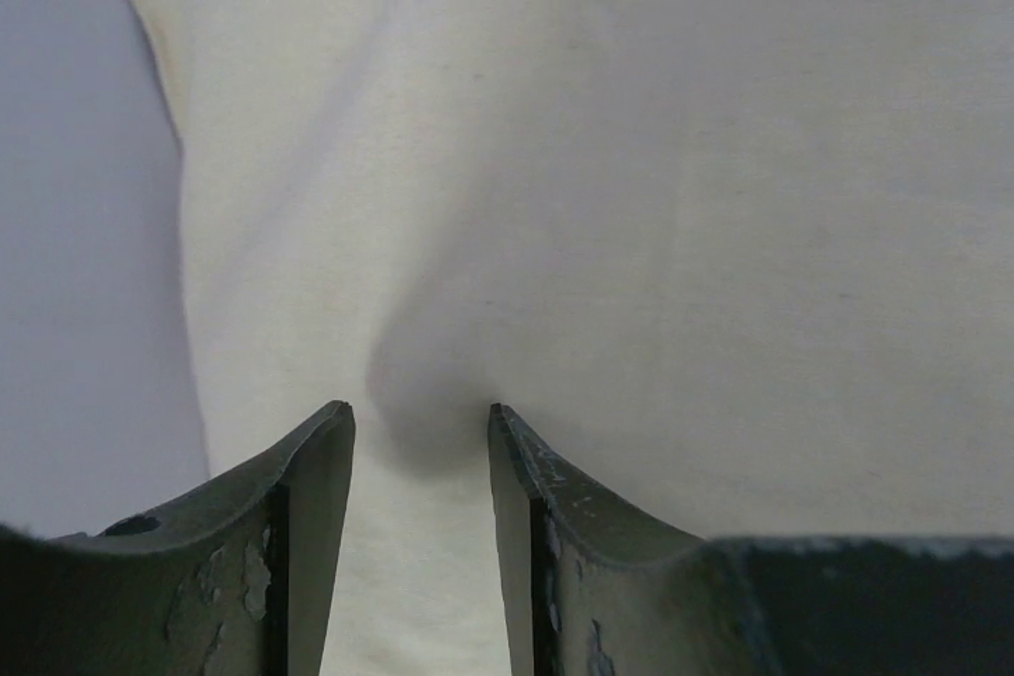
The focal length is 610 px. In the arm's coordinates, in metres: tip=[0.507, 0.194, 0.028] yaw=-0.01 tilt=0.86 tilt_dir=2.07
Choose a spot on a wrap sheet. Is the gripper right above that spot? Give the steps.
Wrap sheet: pixel (651, 218)
Spot straight below the gripper: (437, 405)
Error right in the image ≈ 0.050 m
Error up in the image ≈ 0.046 m
Image right, in the arm's axes = (cos(yaw), sin(yaw)) = (cos(-0.01), sin(-0.01)) = (1.000, -0.010)
Image up, in the arm's axes = (-sin(yaw), cos(yaw)) = (0.010, 1.000)
Move = error right × image right + error up × image up = 0.050 × (1.000, -0.010) + 0.046 × (0.010, 1.000) = (0.050, 0.045) m
Target = tip + move = (0.507, 0.194) + (0.050, 0.045) = (0.557, 0.239) m
Distance to move = √(0.050² + 0.045²) = 0.067 m
Lined up (within 0.02 m)? 0.067 ≥ 0.02, so no
